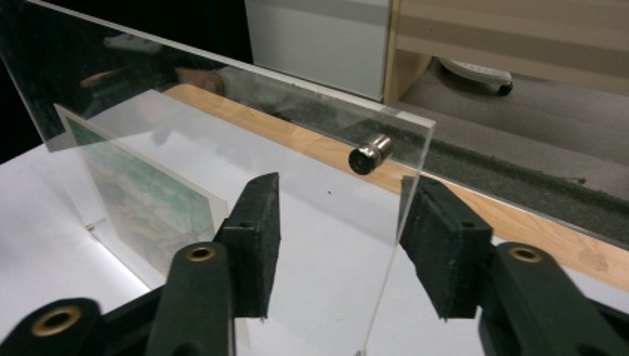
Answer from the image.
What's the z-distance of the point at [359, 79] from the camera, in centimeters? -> 149.2 cm.
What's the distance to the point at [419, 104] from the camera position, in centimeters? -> Maybe 157.3 cm.
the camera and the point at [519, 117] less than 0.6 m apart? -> No.
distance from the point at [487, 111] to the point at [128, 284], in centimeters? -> 160.0 cm
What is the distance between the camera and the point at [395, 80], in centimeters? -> Looks like 146.9 cm.
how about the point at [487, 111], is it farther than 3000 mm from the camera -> No.
